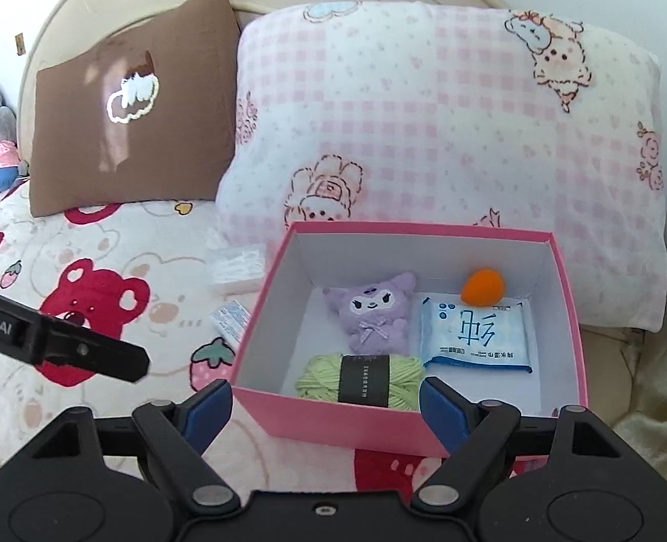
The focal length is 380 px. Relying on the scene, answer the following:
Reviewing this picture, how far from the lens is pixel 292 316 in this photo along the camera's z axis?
0.419 m

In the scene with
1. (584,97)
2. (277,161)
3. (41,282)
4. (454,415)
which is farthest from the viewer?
(41,282)

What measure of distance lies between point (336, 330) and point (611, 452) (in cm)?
37.8

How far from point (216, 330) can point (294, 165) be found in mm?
235

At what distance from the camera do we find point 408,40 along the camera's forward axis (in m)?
0.399

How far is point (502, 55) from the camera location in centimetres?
36.3

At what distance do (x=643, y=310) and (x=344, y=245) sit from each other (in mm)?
412

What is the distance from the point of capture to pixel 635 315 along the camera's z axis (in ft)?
1.271

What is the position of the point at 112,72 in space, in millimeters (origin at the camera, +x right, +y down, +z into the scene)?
(-415, -387, 561)

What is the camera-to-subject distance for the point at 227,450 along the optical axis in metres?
0.339

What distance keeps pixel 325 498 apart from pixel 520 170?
1.409 ft

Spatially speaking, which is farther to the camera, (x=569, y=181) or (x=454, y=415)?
(x=569, y=181)

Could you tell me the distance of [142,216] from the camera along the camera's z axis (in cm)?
64.9

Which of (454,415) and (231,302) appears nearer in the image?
(454,415)

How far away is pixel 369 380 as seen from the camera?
1.016 ft

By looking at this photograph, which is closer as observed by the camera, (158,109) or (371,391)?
(371,391)

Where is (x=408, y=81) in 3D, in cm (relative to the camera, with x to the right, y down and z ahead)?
(9.0, -22.8, 41.0)

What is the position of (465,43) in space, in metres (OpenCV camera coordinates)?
(0.156, -0.272, 0.374)

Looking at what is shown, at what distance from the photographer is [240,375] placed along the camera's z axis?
0.988 feet

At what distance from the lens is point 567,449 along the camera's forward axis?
61mm

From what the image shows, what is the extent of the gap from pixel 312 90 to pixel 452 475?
485mm

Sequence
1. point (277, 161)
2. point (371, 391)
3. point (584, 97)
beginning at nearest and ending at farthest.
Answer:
point (371, 391)
point (584, 97)
point (277, 161)

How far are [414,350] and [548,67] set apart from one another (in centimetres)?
36.9
